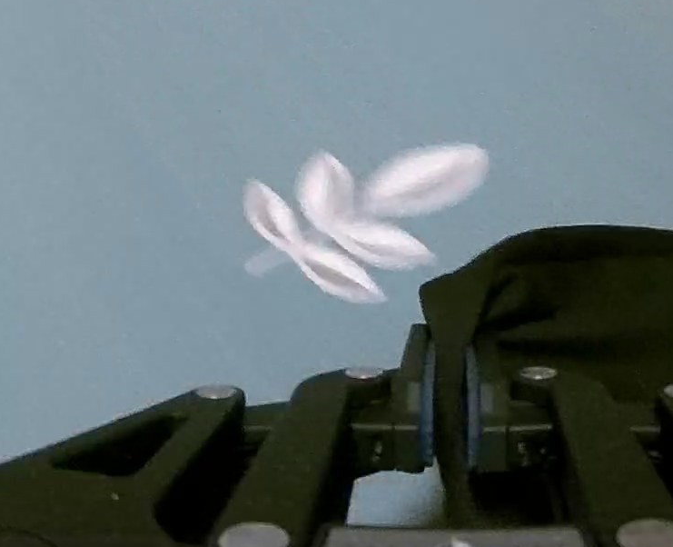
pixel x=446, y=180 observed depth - 31 cm
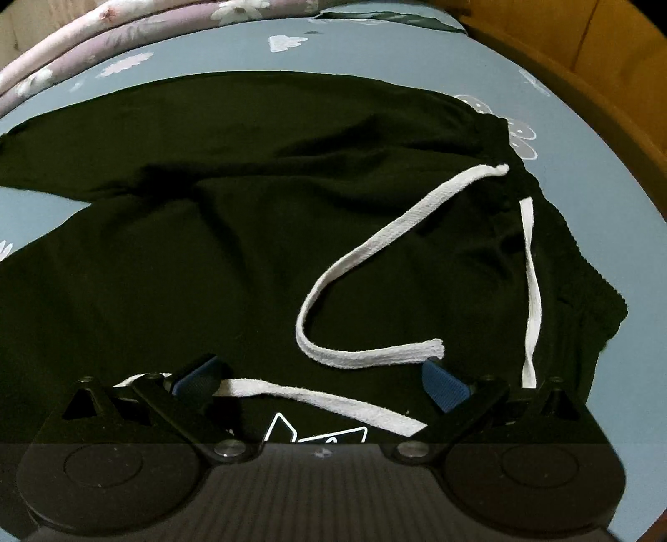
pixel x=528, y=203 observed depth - 17 cm
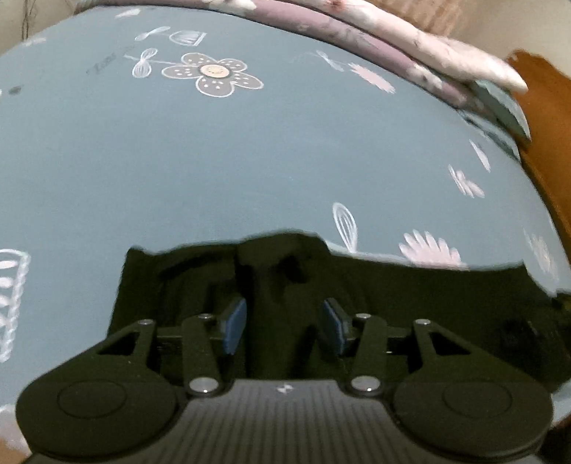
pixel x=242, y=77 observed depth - 43 cm
